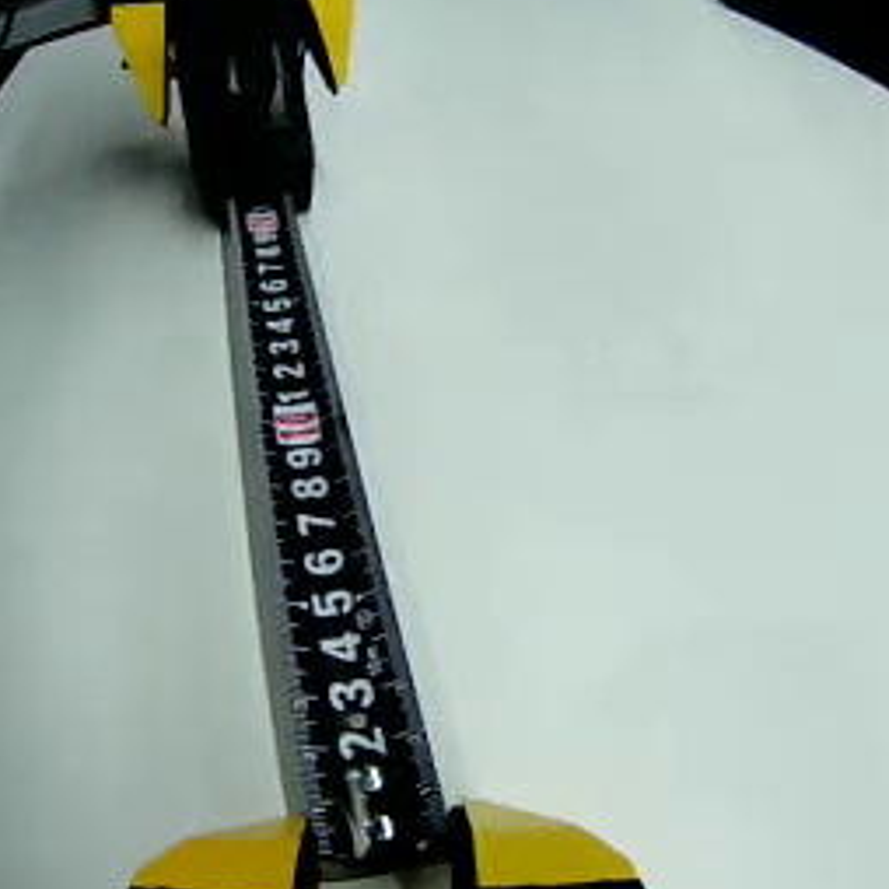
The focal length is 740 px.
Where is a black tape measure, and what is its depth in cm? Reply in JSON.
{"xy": [344, 694], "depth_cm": 13.4}
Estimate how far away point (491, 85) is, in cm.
34.0
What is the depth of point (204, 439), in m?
0.19
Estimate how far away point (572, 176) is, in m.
0.27
